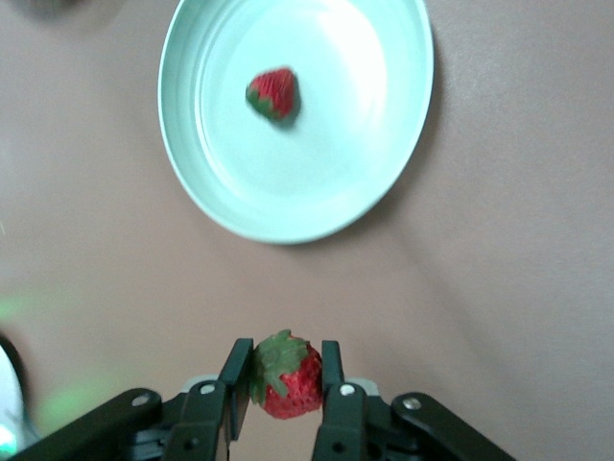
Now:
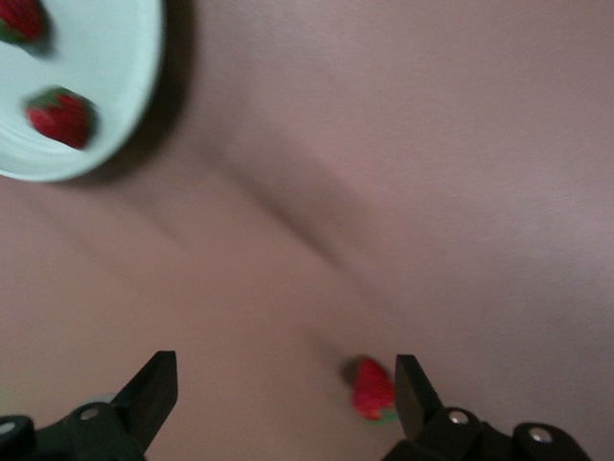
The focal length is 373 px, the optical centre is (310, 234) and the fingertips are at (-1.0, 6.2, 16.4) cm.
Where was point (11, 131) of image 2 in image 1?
[226, 177]
